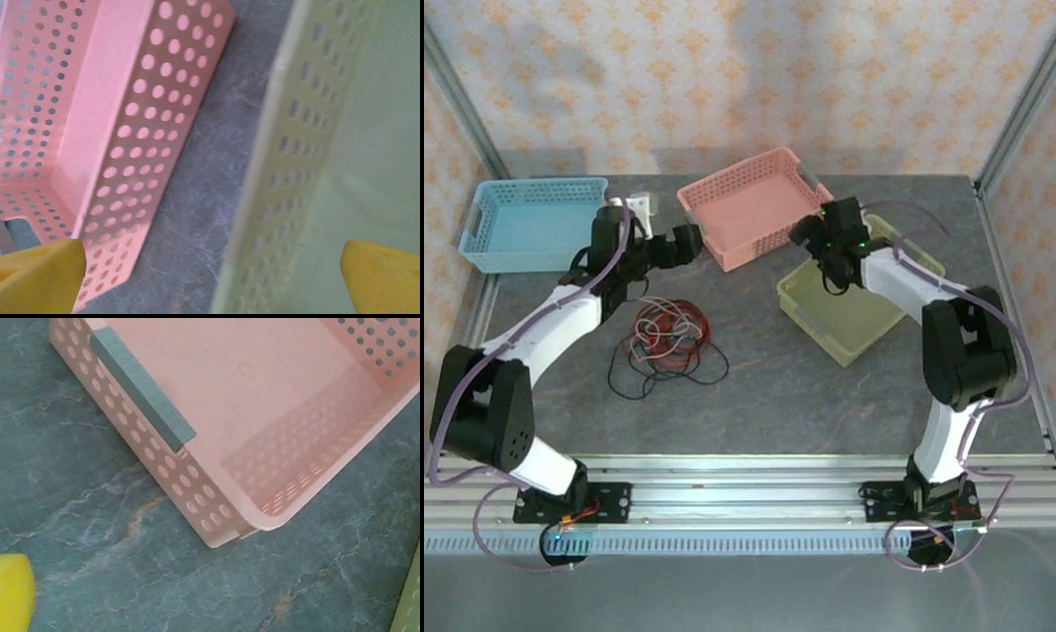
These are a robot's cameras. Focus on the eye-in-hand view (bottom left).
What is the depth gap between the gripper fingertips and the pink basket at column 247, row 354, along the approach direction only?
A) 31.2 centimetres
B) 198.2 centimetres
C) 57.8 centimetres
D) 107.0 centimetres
A
